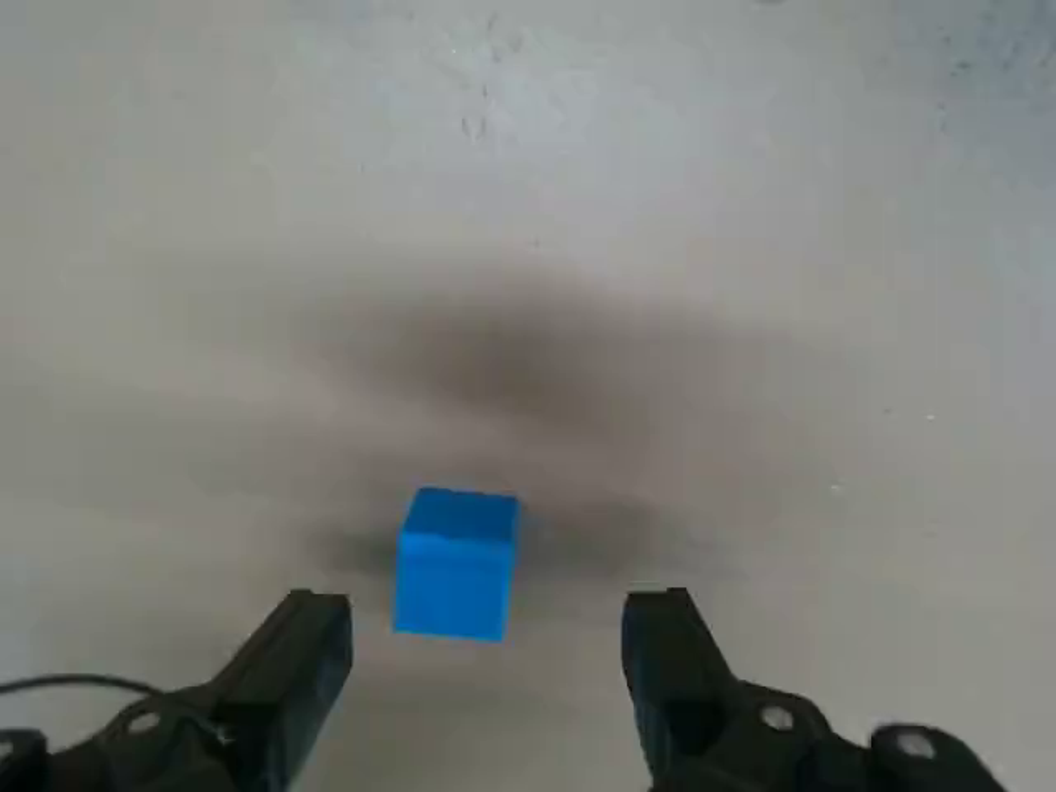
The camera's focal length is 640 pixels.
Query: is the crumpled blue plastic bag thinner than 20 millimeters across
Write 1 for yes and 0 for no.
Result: no crumpled blue plastic bag visible
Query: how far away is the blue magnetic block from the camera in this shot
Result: approximately 185 millimeters
